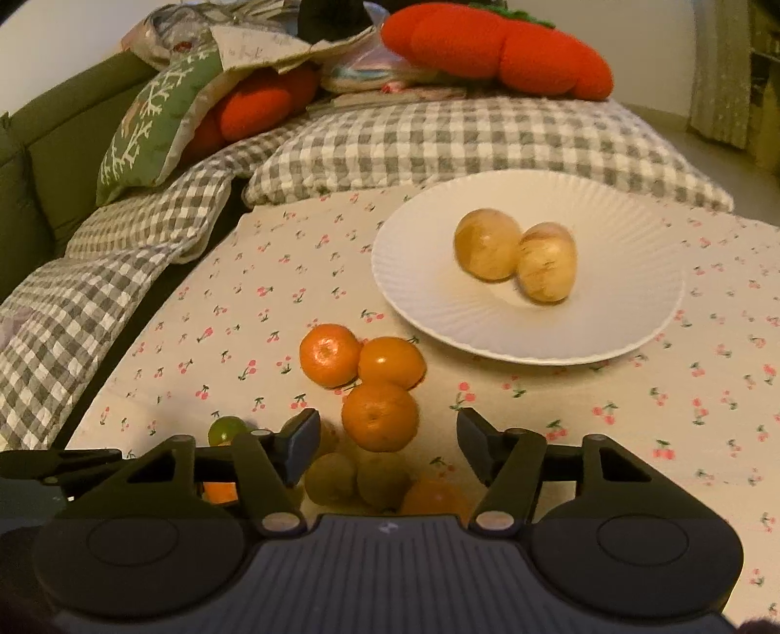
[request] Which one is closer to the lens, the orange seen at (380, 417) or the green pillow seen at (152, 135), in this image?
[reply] The orange, by the look of it.
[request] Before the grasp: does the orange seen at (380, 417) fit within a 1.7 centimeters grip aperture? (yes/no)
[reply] no
